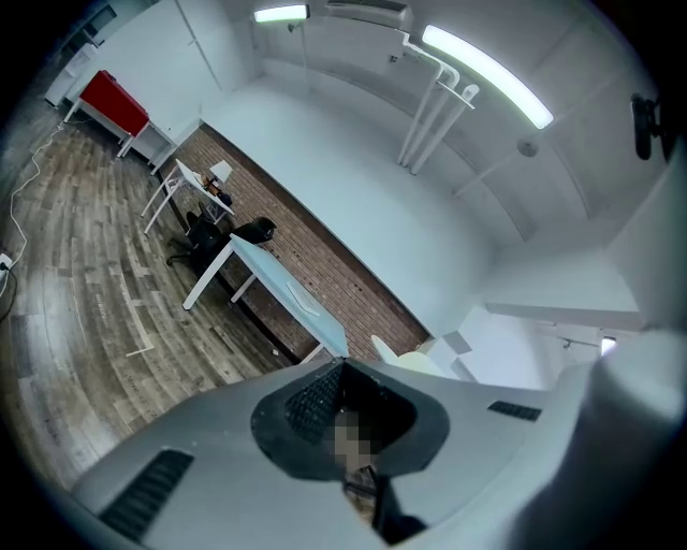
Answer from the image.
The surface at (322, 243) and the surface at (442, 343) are 6.5 feet apart.
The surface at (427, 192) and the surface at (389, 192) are 1.9 feet apart.
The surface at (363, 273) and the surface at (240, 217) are 6.1 feet apart.
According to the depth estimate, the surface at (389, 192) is 6.3 feet from the camera.
